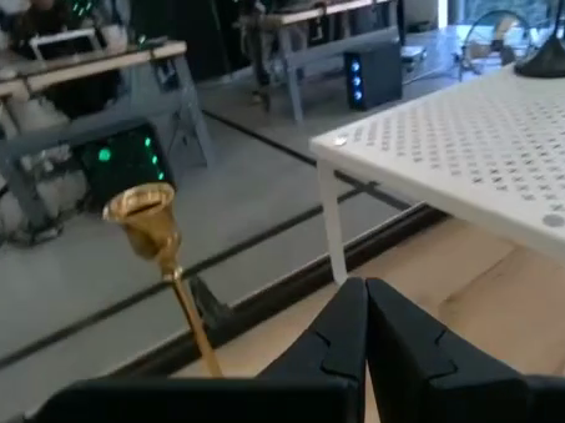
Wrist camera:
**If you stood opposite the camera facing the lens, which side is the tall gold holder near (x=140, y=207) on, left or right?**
Right.

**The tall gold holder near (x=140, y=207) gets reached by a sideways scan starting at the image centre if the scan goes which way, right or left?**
Left.

